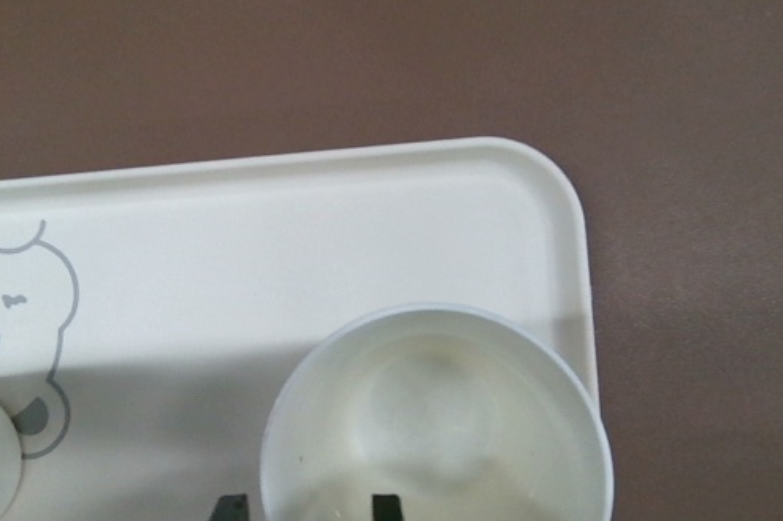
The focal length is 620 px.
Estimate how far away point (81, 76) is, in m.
0.241
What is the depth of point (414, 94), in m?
0.227
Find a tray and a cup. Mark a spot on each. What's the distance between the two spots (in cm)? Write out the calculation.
Tray: pixel (138, 309), depth ≈ 23.0 cm
Cup: pixel (444, 407), depth ≈ 20.8 cm
Offset across the image ≈ 11.6 cm
Depth offset = 23.0 - 20.8 = 2.2 cm
Straight-line distance = sqrt(offset across the image^2 + depth offset^2) = sqrt(11.6^2 + 2.2^2) = 11.8 cm
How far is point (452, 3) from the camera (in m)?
0.228
